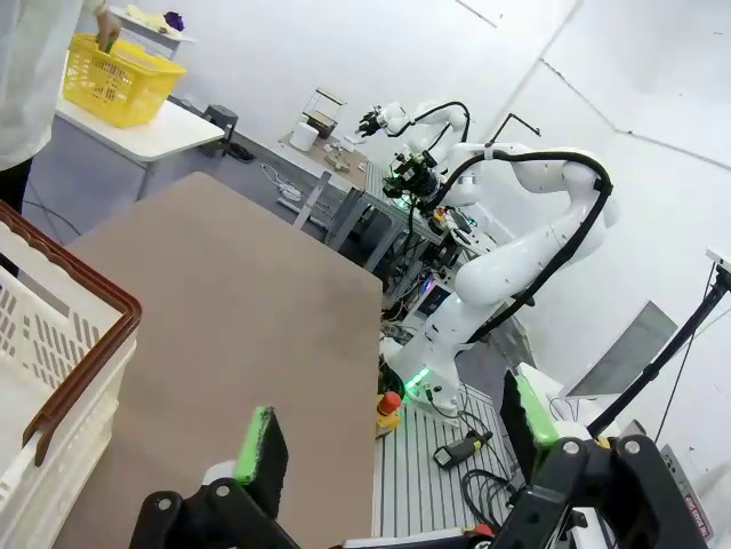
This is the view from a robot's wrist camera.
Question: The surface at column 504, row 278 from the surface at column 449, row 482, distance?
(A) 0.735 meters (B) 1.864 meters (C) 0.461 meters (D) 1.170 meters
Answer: (C) 0.461 meters

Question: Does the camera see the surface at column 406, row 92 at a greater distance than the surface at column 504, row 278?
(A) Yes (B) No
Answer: (A) Yes

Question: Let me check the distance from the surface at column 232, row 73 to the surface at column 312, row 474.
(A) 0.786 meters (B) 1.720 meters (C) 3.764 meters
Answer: (C) 3.764 meters

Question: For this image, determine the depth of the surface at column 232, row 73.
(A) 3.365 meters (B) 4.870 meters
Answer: (A) 3.365 meters

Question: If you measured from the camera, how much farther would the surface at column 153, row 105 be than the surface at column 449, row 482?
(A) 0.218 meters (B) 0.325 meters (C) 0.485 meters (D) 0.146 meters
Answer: (A) 0.218 meters

